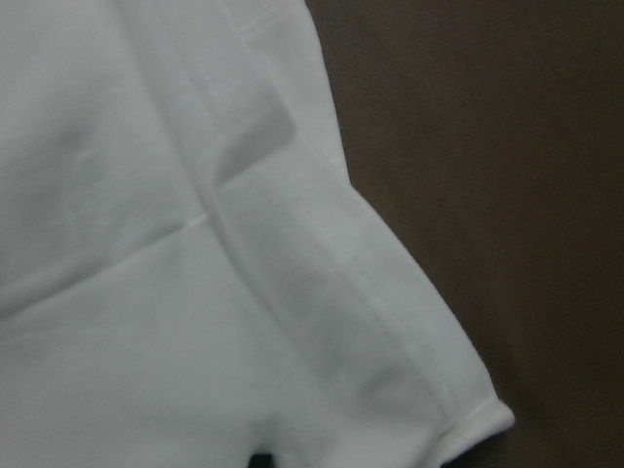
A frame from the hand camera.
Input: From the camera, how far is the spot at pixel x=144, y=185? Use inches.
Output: 5.9in, roughly.
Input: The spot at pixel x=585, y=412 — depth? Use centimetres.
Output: Maybe 14.6cm.
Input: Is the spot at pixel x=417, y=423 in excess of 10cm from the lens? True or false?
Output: true
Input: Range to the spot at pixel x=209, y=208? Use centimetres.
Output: Its depth is about 15.1cm.
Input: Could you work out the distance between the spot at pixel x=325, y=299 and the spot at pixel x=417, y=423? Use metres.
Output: It's about 0.048m.
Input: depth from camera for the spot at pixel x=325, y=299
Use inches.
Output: I'd say 5.7in.
